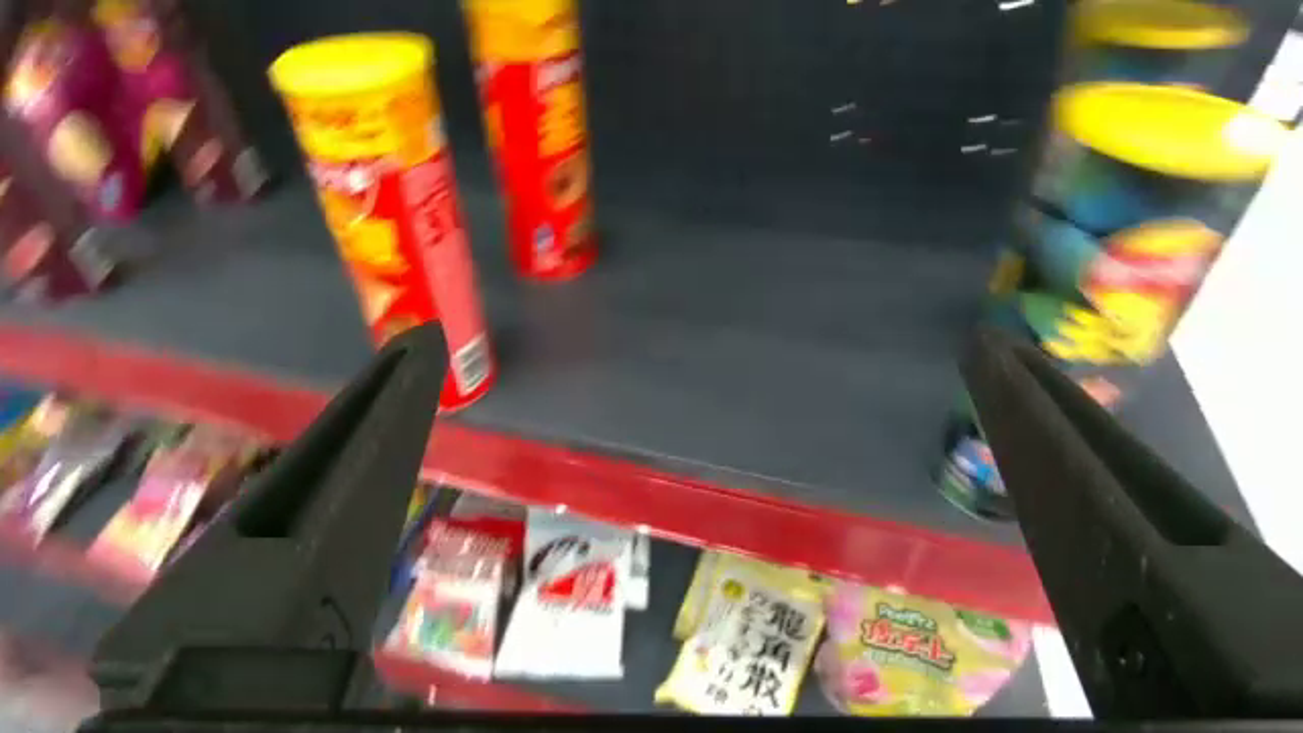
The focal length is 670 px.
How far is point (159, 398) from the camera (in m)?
0.49
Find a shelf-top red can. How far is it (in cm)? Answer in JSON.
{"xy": [522, 37], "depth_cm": 41.7}
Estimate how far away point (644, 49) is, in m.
0.56
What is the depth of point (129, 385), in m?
0.50
